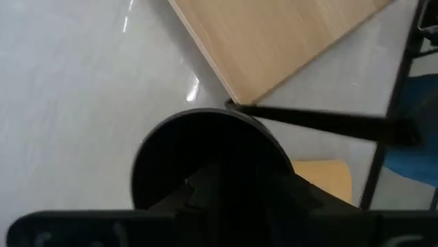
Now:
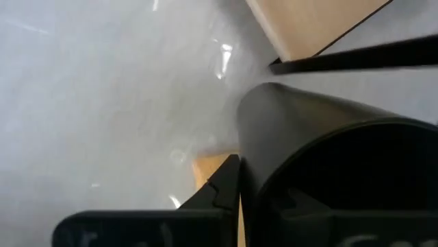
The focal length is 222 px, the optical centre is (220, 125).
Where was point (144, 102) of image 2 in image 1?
[125, 135]
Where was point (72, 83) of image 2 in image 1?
[54, 120]
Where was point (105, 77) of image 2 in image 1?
[86, 114]
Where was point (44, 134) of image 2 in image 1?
[24, 171]
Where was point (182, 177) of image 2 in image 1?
hidden
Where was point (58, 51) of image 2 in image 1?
[40, 91]
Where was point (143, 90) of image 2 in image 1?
[123, 123]
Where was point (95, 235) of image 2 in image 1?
on the gripper
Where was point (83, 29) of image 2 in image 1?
[65, 70]
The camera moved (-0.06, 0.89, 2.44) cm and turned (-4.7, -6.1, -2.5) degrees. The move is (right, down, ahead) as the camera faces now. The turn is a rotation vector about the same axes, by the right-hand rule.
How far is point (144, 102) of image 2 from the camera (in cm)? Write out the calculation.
In image 1: (125, 135)
Lens distortion: small
Without the rotation = (125, 135) rotated by (4.7, 6.1, 2.5) degrees = (152, 113)
Shift in y = 113 − 102 = 11 px
Pixels from centre = 113 − 125 = -12 px
Depth = (focal length × move down − pixels from centre × move ahead) ÷ shift = (222 × 0.89 − (-12) × 2.44) ÷ 11 = (197.58 − (-29.28)) ÷ 11 = 226.86 ÷ 11 = 20.6 cm
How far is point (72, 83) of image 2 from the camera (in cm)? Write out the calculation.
In image 1: (54, 120)
Lens distortion: small
Without the rotation = (54, 120) rotated by (4.7, 6.1, 2.5) degrees = (88, 96)
Shift in x = 88 − 72 = 16 px
Pixels from centre = 88 − 220 = -132 px
Depth = (focal length × move right − pixels from centre × move ahead) ÷ shift = (222 × (-0.06) − (-132) × 2.44) ÷ 16 = (-13.32 − (-322.08)) ÷ 16 = 308.76 ÷ 16 = 19.3 cm
